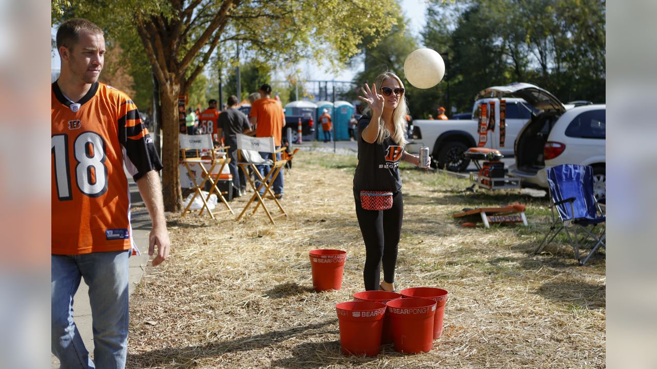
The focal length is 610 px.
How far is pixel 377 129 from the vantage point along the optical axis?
4.33 meters

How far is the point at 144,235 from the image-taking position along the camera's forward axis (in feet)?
28.0

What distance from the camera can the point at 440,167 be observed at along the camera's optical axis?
1695 centimetres

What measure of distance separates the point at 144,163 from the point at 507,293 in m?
3.83

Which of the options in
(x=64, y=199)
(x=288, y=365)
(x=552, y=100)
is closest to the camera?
(x=64, y=199)

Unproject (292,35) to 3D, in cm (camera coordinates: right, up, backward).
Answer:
(-74, 306, -1255)

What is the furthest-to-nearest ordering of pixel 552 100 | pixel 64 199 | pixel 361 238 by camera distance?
pixel 552 100, pixel 361 238, pixel 64 199

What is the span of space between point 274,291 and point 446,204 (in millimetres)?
6074

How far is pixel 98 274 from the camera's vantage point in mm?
2752

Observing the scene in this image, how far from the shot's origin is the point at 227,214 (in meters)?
10.1

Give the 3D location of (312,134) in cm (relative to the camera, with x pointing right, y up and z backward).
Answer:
(-96, 299, -3612)

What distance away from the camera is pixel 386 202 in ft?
14.7

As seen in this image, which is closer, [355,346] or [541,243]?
[355,346]

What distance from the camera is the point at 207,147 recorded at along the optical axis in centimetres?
960

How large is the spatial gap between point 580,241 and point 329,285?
3882 millimetres

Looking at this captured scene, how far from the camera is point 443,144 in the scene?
650 inches

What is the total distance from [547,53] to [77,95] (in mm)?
42107

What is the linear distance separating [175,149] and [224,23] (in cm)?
243

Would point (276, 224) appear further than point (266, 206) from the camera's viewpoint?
No

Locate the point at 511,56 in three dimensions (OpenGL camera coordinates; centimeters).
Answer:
(1297, 908, -4331)

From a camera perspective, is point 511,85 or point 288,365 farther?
point 511,85

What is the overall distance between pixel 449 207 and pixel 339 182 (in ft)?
14.9

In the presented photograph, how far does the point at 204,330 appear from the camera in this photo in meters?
4.68
